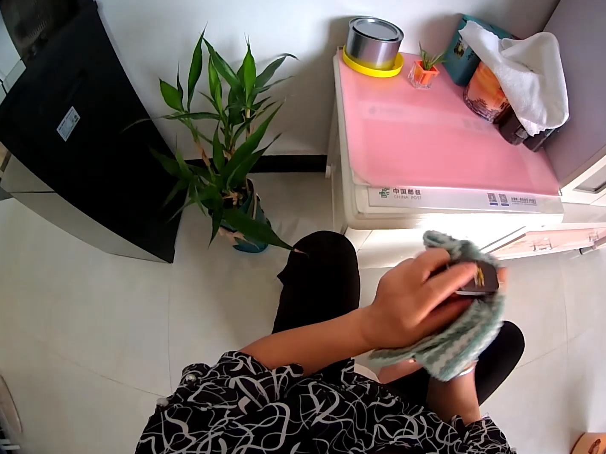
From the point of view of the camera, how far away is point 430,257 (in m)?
0.204

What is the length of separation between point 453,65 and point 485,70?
4.00 inches

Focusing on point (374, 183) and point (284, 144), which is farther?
point (284, 144)

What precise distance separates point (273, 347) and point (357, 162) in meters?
0.257

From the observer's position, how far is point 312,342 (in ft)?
0.869

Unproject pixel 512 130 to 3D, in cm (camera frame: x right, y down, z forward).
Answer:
(37.8, -17.8, 34.2)

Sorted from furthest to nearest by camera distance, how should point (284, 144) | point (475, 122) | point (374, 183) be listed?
1. point (284, 144)
2. point (475, 122)
3. point (374, 183)

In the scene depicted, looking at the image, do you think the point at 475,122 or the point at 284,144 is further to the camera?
the point at 284,144

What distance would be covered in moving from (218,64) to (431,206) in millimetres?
409

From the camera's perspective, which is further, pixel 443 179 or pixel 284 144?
pixel 284 144

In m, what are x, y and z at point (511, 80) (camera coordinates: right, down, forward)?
(0.318, -0.233, 0.263)

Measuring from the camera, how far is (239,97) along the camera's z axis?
16.63 inches

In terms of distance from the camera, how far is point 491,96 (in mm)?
330

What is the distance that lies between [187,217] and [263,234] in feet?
1.846

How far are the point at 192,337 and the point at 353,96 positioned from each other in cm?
80.1

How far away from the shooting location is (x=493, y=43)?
0.278m

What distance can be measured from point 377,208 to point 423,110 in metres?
0.215

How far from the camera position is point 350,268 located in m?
0.430

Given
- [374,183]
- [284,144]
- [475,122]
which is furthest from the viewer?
[284,144]

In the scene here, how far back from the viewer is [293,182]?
48.27 inches

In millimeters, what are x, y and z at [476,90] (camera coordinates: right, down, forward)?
(311, -254, 355)

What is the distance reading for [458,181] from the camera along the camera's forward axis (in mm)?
327

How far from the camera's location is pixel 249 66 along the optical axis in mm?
353
